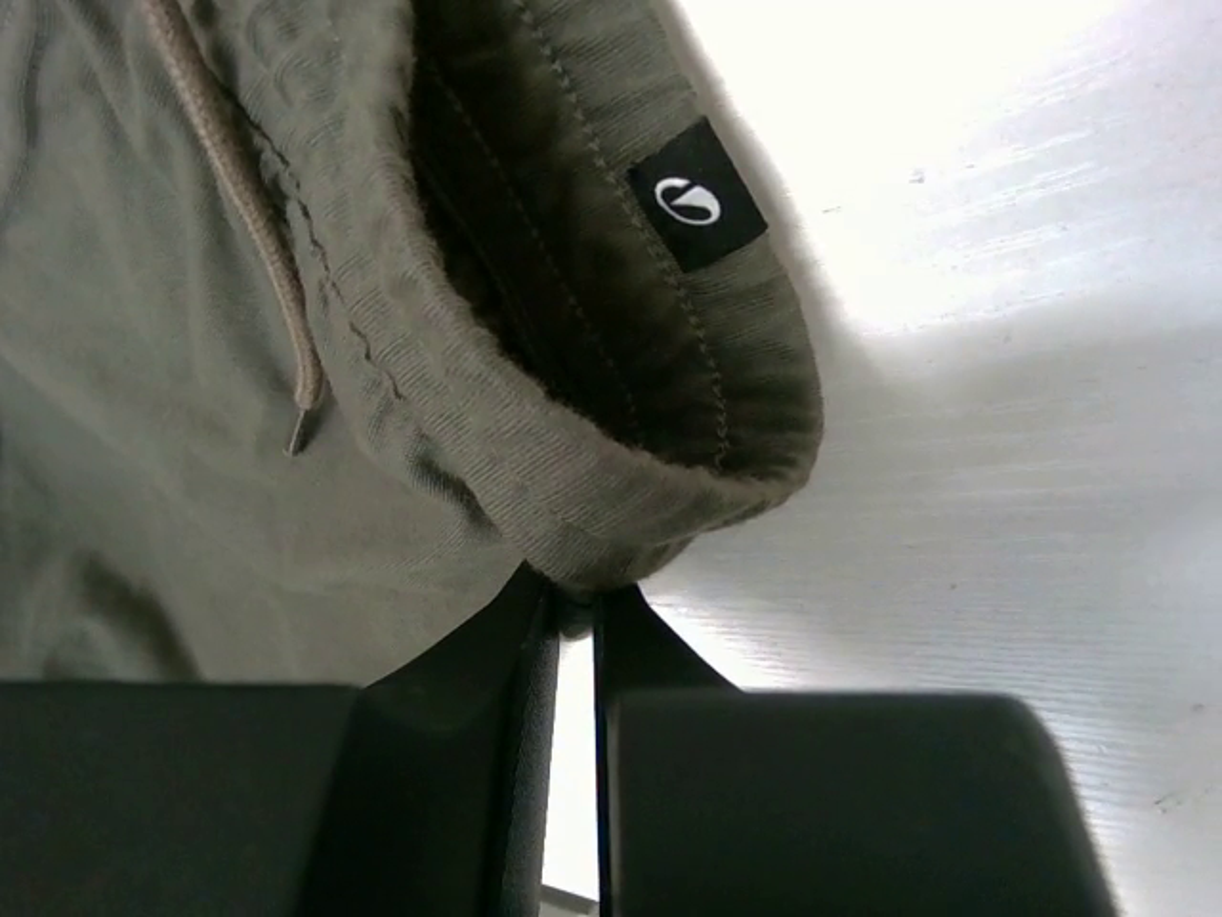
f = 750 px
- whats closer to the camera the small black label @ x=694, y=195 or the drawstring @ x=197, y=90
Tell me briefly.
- Should be the small black label.
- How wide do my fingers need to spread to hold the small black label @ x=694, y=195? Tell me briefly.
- Something like 15 millimetres.
